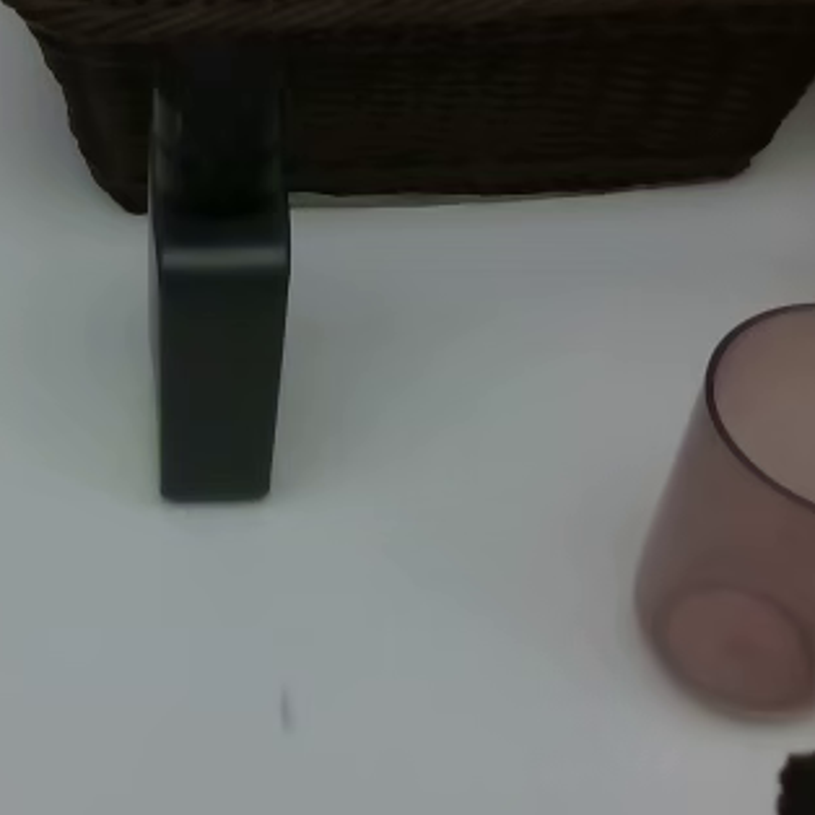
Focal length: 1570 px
Prompt: Ignoring the half of the frame that the dark green pump bottle at <219, 328> is in, which half remains to look at, right or left?
Response: right

Prompt: If the dark green pump bottle at <219, 328> were slid straight up to the top edge of the photo, would it still be in the right half?
Response: no

